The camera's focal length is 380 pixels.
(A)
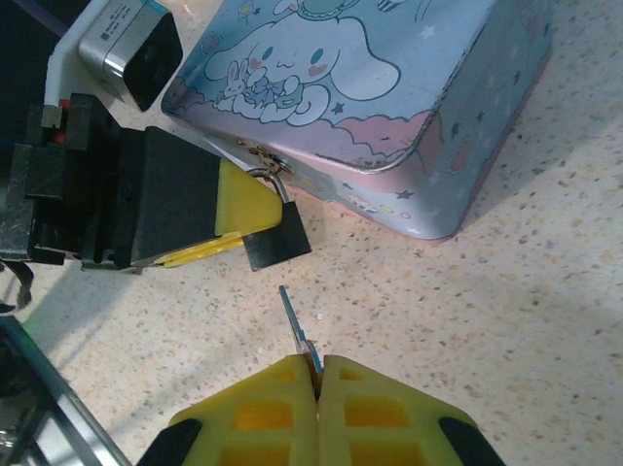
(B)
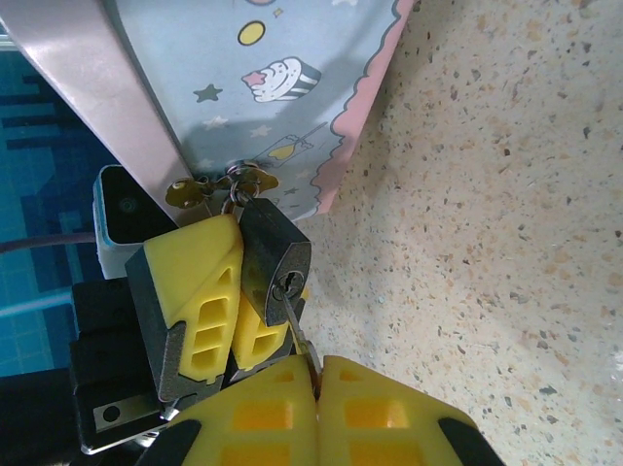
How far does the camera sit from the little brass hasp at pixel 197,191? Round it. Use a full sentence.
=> From the viewpoint of this photo, the little brass hasp at pixel 197,191 is 12 centimetres away.
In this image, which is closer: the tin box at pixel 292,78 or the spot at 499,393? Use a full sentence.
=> In this photo, of the tin box at pixel 292,78 and the spot at 499,393, the one closer to the camera is the tin box at pixel 292,78.
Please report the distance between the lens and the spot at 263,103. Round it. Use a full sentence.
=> Relative to the camera, the spot at 263,103 sits at a depth of 10 centimetres.
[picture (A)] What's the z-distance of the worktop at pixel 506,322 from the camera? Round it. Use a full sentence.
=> Seen from the camera, the worktop at pixel 506,322 lies at a depth of 16 centimetres.
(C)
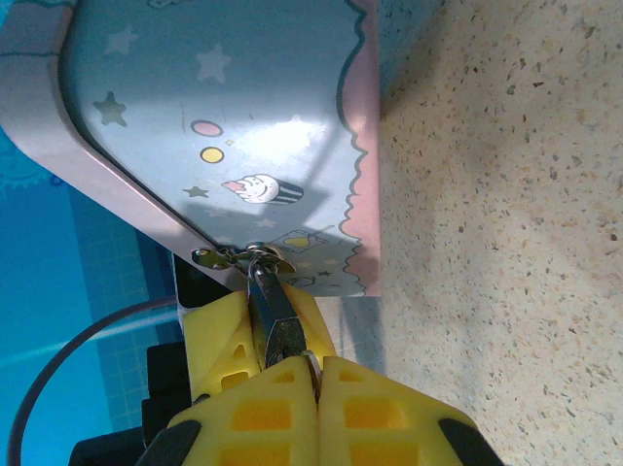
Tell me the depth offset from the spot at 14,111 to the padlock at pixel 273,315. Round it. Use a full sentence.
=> The padlock at pixel 273,315 is more remote from the camera than the spot at 14,111 by 4 centimetres.
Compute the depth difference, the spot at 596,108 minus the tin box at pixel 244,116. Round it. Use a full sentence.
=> Along the optical axis, the spot at 596,108 is offset behind the tin box at pixel 244,116 by 3 centimetres.
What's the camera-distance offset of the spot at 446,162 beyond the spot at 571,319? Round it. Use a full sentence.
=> Behind the spot at 571,319, at a greater camera distance, sits the spot at 446,162, by 5 centimetres.
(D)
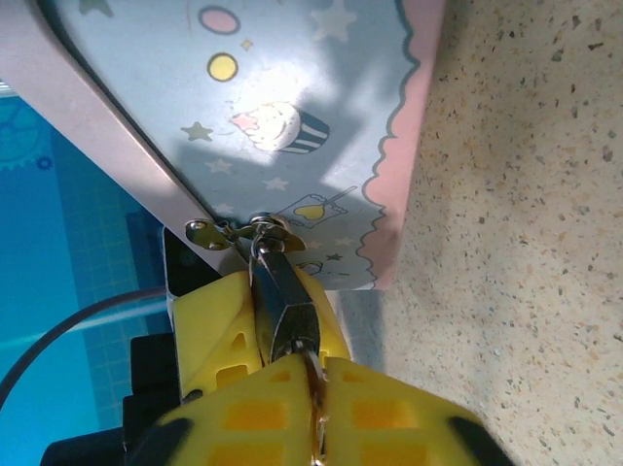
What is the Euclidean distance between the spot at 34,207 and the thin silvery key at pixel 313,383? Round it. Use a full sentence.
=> In the real scene, the spot at 34,207 and the thin silvery key at pixel 313,383 are separated by 84 centimetres, point to point.
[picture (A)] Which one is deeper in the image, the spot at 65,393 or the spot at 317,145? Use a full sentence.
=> Of the spot at 317,145 and the spot at 65,393, the one farther from the camera is the spot at 65,393.
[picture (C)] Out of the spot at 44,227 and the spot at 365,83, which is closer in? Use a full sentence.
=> For the spot at 44,227 versus the spot at 365,83, closer to the camera is the spot at 365,83.
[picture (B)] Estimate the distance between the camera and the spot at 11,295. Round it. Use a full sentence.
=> The camera sees the spot at 11,295 at a depth of 64 centimetres.
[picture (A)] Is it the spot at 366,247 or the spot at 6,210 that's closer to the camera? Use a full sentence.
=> From the camera's viewpoint, the closer of the spot at 366,247 and the spot at 6,210 is the spot at 6,210.
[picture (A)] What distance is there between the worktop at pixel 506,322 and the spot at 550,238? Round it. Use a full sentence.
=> Measured in 3D, the distance from the worktop at pixel 506,322 to the spot at 550,238 is 4 centimetres.
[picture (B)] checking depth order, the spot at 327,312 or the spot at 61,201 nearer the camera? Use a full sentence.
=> Of the two, the spot at 327,312 and the spot at 61,201, the one nearest the camera is the spot at 327,312.
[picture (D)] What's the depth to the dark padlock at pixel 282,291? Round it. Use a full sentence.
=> Measured from the camera, the dark padlock at pixel 282,291 is 10 centimetres away.
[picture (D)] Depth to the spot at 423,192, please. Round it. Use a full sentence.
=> The camera is separated from the spot at 423,192 by 21 centimetres.
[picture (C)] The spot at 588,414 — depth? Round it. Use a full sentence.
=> Relative to the camera, the spot at 588,414 sits at a depth of 14 centimetres.
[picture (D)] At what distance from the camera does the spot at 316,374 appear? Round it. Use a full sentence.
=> The camera's distance to the spot at 316,374 comes out to 8 centimetres.
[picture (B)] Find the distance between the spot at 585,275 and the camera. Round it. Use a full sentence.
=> The distance between the lens and the spot at 585,275 is 10 centimetres.
